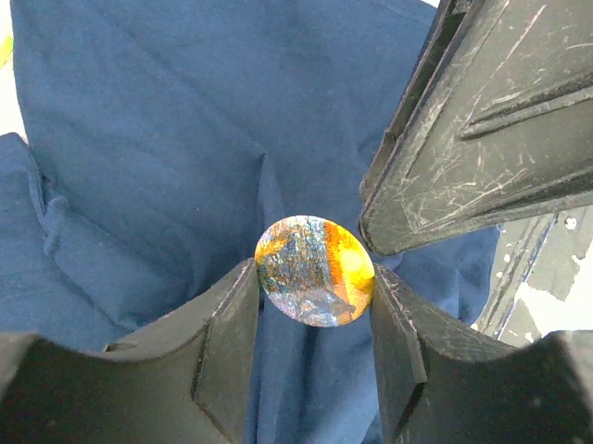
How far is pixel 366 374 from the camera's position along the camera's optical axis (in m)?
0.229

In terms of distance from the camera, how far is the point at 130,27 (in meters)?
0.315

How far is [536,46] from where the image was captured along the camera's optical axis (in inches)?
3.22

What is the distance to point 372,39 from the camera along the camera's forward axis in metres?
0.347

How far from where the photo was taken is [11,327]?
0.284 metres

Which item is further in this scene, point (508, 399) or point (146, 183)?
point (146, 183)

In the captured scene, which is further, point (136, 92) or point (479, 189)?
point (136, 92)

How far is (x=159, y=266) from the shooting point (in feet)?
0.951

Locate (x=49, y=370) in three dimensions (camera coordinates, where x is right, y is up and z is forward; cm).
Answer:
(-2.4, -1.4, 4.0)

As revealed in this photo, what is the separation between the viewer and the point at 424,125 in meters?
0.090

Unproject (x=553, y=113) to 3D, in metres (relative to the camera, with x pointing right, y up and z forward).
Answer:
(0.058, 0.025, 0.086)

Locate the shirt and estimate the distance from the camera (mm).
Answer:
[157,139], 300 mm

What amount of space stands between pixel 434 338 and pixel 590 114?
6.2cm

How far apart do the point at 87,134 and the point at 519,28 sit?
290 mm

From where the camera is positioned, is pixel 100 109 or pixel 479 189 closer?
pixel 479 189

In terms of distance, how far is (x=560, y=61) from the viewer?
8.2cm

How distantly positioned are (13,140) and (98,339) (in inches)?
5.91

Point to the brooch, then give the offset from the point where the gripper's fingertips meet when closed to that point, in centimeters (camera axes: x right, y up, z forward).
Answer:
(315, 271), offset (0.1, 0.2, -1.6)

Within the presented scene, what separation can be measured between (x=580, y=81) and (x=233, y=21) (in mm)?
303
